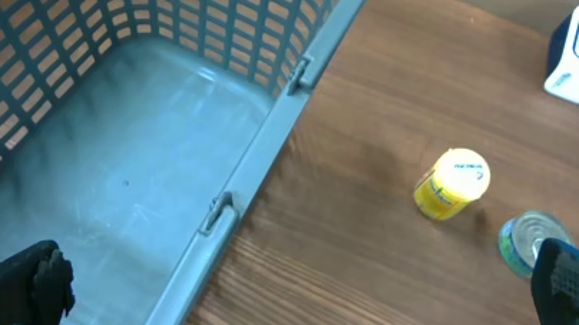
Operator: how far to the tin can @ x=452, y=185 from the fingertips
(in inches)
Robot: 16.8
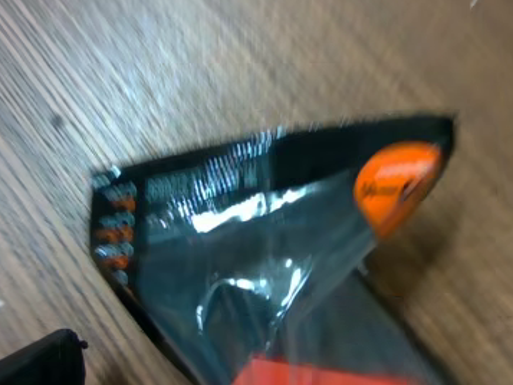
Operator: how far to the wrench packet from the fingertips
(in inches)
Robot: 1.2
